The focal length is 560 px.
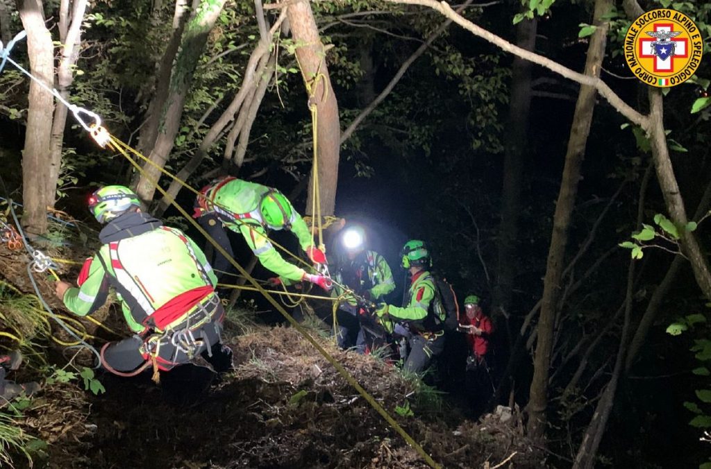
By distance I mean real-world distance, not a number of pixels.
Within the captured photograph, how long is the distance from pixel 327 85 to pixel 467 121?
17.0 feet

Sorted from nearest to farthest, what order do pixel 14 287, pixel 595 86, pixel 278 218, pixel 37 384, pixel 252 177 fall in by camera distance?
1. pixel 595 86
2. pixel 37 384
3. pixel 14 287
4. pixel 278 218
5. pixel 252 177

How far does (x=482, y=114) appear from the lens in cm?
1080

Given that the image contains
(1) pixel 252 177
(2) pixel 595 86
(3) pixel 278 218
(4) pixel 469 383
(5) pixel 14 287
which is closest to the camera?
(2) pixel 595 86

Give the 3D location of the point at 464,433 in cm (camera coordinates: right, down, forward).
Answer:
(101, 184, 518)

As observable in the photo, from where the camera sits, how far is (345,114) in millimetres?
10188

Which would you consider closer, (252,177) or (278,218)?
(278,218)

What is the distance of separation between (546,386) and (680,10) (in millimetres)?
3741

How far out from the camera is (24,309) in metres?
4.58

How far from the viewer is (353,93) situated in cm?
1154

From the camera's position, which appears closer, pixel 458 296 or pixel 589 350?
pixel 589 350

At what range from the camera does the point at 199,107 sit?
25.6 ft

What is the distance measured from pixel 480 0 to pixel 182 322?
1053 cm

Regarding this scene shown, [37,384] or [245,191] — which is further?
[245,191]

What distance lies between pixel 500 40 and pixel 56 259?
13.8ft

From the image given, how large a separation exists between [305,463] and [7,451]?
1827 millimetres

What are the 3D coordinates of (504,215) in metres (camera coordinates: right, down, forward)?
(2.85, -0.37, 10.75)

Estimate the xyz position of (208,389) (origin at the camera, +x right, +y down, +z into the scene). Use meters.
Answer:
(-1.27, 1.35, 4.88)

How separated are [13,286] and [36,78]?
1.81 metres

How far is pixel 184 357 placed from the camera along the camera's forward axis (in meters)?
4.46

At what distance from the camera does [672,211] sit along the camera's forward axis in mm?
2947

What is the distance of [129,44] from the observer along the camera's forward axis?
7090 millimetres

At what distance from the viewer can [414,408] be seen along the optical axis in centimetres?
537
